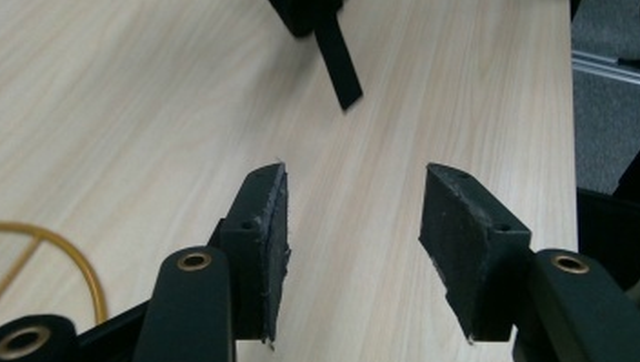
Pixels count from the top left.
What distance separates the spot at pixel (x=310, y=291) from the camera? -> approximately 21.5 cm
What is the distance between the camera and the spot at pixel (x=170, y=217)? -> approximately 23.6 cm
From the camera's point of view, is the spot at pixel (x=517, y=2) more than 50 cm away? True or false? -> false
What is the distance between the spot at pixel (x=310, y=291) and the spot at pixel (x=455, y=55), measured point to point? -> approximately 21.8 cm
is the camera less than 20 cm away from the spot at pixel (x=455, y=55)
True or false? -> false
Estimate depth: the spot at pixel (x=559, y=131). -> approximately 27.4 cm
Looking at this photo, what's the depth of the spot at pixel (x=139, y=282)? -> approximately 21.6 cm
